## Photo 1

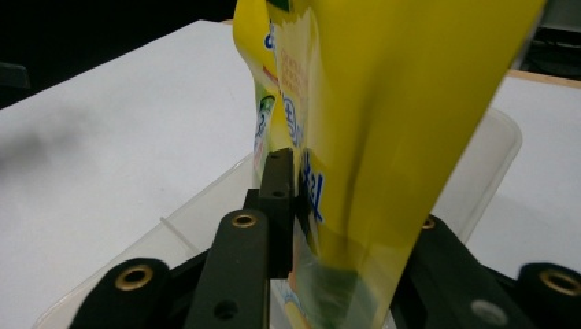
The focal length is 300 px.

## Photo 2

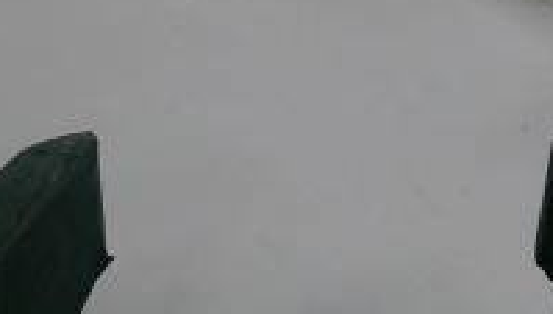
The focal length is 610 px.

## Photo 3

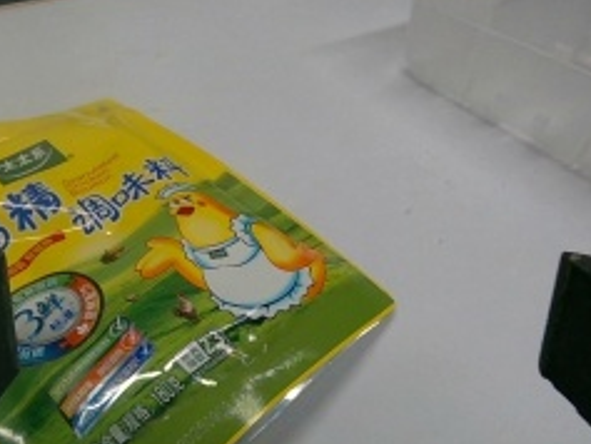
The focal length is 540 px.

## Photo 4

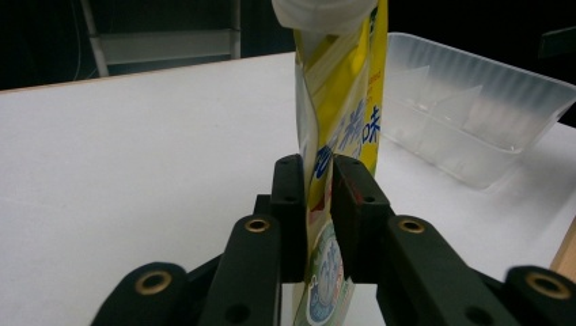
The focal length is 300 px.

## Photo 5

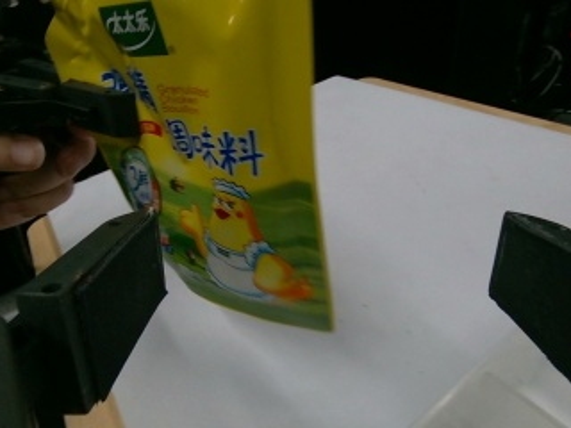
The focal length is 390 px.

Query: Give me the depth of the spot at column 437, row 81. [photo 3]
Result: From the lens, the spot at column 437, row 81 is about 358 millimeters away.
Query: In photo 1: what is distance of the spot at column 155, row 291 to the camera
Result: Looking through the camera, the spot at column 155, row 291 is about 57 millimeters away.
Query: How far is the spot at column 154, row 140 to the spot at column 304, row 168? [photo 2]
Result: The distance from the spot at column 154, row 140 to the spot at column 304, row 168 is 57 millimeters.
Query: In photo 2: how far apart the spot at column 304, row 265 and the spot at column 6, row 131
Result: The spot at column 6, row 131 lies at a distance from the spot at column 304, row 265 of about 117 millimeters.
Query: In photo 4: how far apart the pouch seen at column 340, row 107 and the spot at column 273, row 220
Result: The 3D distance between the pouch seen at column 340, row 107 and the spot at column 273, row 220 comes to 42 millimeters.
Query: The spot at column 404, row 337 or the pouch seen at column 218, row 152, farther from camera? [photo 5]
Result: For the spot at column 404, row 337 versus the pouch seen at column 218, row 152, the deeper object is the spot at column 404, row 337.
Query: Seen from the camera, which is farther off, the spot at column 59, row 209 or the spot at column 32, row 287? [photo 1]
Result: Depth comparison of the spot at column 59, row 209 and the spot at column 32, row 287: the farther is the spot at column 59, row 209.
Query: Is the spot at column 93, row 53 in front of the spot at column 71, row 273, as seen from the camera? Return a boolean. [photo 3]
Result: false
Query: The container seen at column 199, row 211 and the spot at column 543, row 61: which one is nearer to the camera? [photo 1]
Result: Of the container seen at column 199, row 211 and the spot at column 543, row 61, nearest the camera position is the container seen at column 199, row 211.
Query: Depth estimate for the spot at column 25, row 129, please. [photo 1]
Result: The distance between the lens and the spot at column 25, row 129 is 409 millimeters.
